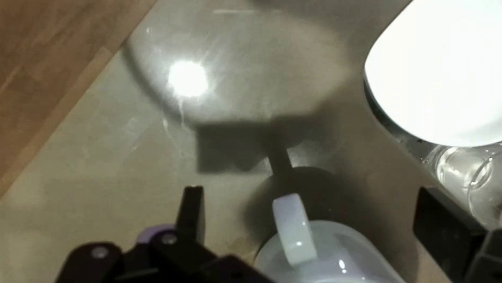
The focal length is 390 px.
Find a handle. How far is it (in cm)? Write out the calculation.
Position in the image: (293, 229)
Edge pixels: (276, 234), (309, 224)
Apparent size = sqrt((309 - 276)**2 + (234 - 224)**2) = 34 px
Actual size ~ 1.5 cm
Depth = focal length * actual size / apparent size = 390 * 1.5 / 34 = 17.2 cm
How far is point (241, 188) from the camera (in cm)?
22.5
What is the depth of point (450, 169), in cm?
38.5
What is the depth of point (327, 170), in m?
0.220
